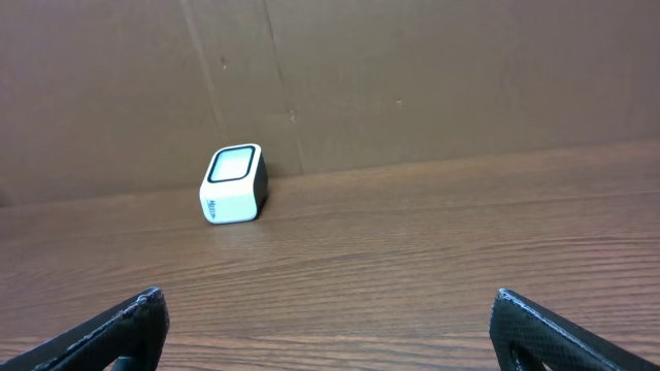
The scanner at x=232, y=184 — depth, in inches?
20.2
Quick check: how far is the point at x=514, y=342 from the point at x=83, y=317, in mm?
468
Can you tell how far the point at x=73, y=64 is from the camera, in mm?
633
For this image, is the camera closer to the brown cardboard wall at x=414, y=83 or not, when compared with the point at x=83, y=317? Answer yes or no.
No
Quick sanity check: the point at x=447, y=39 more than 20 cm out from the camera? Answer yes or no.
Yes
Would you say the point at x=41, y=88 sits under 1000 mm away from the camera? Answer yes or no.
Yes
